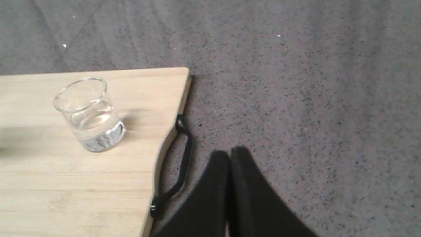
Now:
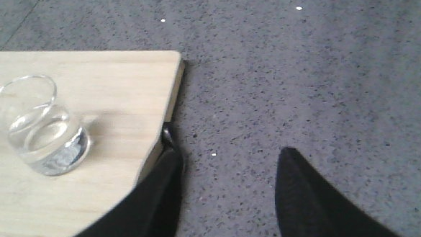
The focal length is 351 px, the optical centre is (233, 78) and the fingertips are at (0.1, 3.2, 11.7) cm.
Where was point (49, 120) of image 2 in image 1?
[96, 113]
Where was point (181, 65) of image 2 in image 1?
[189, 77]
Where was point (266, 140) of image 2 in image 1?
[253, 125]
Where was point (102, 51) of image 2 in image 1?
[129, 70]
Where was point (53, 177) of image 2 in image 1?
[98, 153]
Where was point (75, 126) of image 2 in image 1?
[115, 116]
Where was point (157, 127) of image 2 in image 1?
[172, 118]
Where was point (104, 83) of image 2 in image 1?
[132, 91]
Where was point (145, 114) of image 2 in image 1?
[164, 109]
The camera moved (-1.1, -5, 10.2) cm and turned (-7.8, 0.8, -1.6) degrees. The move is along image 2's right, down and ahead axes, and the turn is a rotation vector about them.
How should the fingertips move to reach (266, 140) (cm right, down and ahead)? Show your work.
Match in image 1: (253, 125)
Lens distortion: small
Corrected for the turn = (253, 125) rotated by (7.8, -0.8, 1.6) degrees = (247, 77)
Disparity in y = 77 - 140 = -63 px
Pixels from centre = 77 - 78 = -1 px
Depth = (focal length * move down - pixels from centre * move ahead) / disparity = (351 * (-5) - (-1) * 10.2) / (-63) = (-1755 - (-10.2)) / (-63) = -1744.8 / (-63) = 27.7 cm
Right of the camera = (x - centre x) * depth / focal length = (266 - 233) * 27.7 / 351 = 2.6 cm
Down from the camera = (y - centre y) * depth / focal length = (140 - 78) * 27.7 / 351 = 4.9 cm
From the fingertips = (right, down, depth) - fingertips = (2.6, 4.9, 27.7) - (0.1, 3.2, 11.7) = (2.5, 1.7, 16.0) cm
Would the fingertips close on that exact spot? no
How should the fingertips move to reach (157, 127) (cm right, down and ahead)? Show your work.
Match in image 1: (172, 118)
Lens distortion: small
Corrected for the turn = (172, 118) rotated by (7.8, -0.8, 1.6) degrees = (167, 68)
Disparity in y = 68 - 127 = -59 px
Pixels from centre = 68 - 78 = -10 px
Depth = (focal length * move down - pixels from centre * move ahead) / disparity = (351 * (-5) - (-10) * 10.2) / (-59) = (-1755 - (-102)) / (-59) = -1653 / (-59) = 28.0 cm
Right of the camera = (x - centre x) * depth / focal length = (157 - 233) * 28.0 / 351 = -6.1 cm
Down from the camera = (y - centre y) * depth / focal length = (127 - 78) * 28.0 / 351 = 3.9 cm
From the fingertips = (right, down, depth) - fingertips = (-6.1, 3.9, 28.0) - (0.1, 3.2, 11.7) = (-6.2, 0.7, 16.3) cm
Would the fingertips close on that exact spot? no
